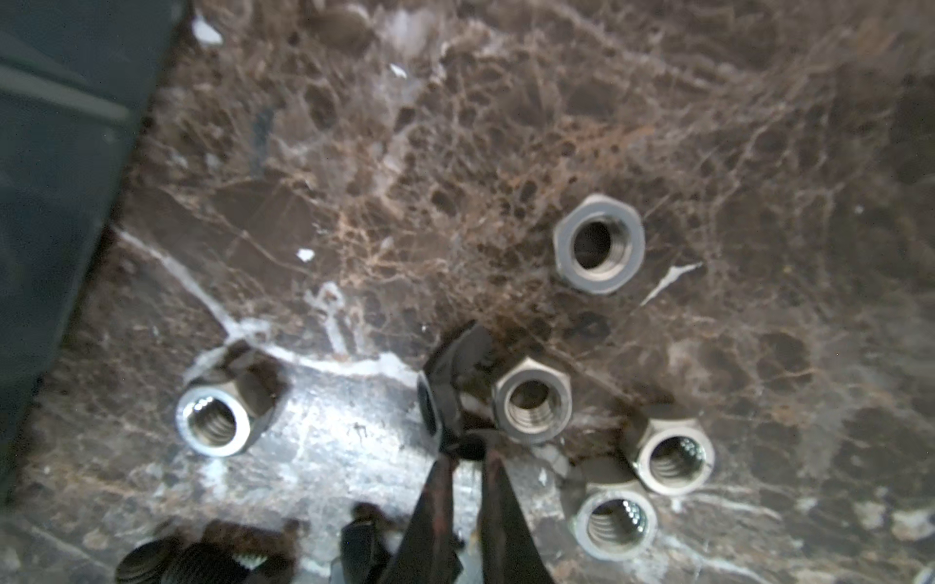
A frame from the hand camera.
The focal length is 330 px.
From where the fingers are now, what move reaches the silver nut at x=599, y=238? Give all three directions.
4 cm to the right, 6 cm up and 2 cm forward in the gripper frame.

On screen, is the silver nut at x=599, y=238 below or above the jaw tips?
The silver nut at x=599, y=238 appears above the jaw tips in the photo.

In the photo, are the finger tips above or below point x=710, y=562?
The finger tips appear above point x=710, y=562 in the photo.

